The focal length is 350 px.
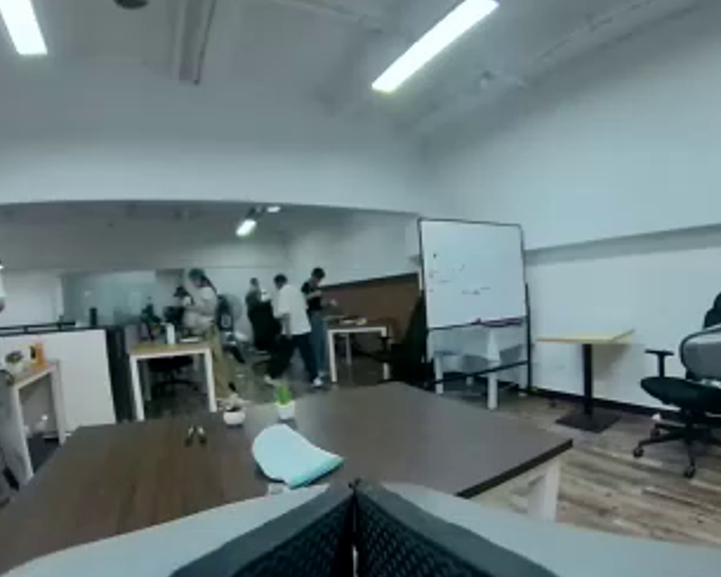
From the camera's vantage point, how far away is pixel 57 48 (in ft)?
7.473

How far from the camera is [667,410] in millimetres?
2194

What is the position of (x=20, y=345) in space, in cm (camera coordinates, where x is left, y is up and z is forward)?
(272.2, -42.5, 215.4)

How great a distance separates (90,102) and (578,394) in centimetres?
518.5

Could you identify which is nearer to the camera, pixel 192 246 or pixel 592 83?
pixel 592 83

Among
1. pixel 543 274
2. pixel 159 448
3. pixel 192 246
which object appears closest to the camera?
pixel 159 448

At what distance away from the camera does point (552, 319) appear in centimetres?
309.6

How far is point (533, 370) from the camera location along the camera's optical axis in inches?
129.02

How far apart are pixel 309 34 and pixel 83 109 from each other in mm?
2160

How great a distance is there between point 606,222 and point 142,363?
15.568 ft

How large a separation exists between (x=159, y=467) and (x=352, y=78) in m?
3.812

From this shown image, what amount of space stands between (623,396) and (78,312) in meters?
6.896

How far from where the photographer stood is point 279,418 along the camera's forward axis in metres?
1.032

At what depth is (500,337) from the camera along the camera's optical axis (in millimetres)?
3096

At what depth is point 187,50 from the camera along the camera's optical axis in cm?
266.7

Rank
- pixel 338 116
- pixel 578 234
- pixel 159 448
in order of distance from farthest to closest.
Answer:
pixel 338 116 > pixel 578 234 > pixel 159 448

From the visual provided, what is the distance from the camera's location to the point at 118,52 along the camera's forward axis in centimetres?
259.6

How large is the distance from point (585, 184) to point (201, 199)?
338.4cm

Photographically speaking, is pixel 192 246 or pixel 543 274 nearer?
pixel 543 274

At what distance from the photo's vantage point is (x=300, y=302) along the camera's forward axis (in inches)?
173.97

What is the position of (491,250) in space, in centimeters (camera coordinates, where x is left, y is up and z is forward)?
(-114.6, 33.5, 304.1)

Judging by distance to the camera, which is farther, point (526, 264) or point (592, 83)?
point (526, 264)

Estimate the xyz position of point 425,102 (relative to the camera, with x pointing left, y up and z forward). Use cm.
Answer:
(-72.4, 206.2, 370.0)
